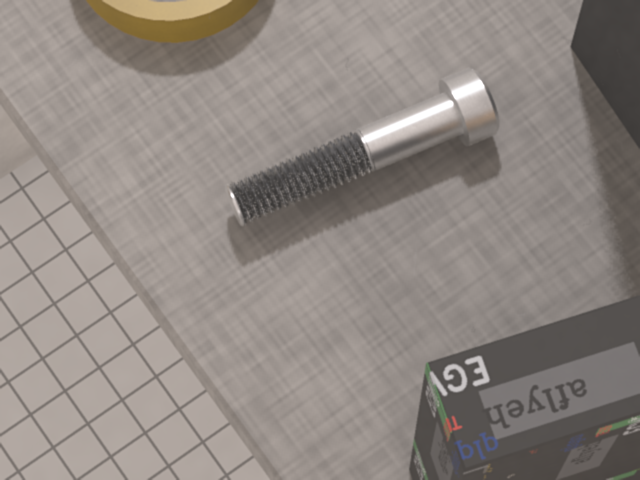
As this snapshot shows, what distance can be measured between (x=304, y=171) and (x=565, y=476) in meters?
0.190

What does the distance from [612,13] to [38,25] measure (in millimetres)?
255

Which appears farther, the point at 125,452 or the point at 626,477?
the point at 125,452

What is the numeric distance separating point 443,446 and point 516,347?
0.047m

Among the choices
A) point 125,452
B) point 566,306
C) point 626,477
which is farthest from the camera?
point 125,452

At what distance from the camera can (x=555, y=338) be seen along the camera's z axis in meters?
0.643

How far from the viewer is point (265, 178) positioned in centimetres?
82.7

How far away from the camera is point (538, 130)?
2.810ft

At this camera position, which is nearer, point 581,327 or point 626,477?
point 581,327

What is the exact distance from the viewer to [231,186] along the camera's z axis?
0.830 meters

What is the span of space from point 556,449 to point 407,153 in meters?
0.218

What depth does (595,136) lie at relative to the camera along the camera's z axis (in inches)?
33.67

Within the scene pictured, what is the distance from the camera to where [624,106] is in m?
0.843

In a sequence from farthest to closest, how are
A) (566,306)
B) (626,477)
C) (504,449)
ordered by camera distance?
(566,306) → (626,477) → (504,449)

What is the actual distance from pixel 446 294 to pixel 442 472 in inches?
6.05

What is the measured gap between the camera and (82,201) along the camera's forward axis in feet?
2.785

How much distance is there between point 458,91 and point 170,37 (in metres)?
0.132

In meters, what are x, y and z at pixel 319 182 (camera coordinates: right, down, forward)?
(0.000, -0.024, 0.827)

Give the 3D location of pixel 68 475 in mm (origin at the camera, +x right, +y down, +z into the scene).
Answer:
(-221, 207, 1732)

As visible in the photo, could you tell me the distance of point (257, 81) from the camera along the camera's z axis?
2.838 feet

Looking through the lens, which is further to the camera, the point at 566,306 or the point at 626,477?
the point at 566,306

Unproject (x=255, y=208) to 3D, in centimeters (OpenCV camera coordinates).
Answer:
(-2.7, -1.3, 82.7)

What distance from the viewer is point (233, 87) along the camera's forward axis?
2.835 feet
